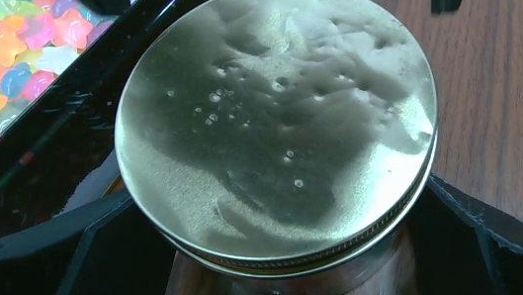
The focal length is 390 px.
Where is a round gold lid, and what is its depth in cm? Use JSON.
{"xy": [278, 115], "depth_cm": 9.4}
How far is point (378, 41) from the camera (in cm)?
10.3
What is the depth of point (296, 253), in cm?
7.8
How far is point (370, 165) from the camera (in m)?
0.086
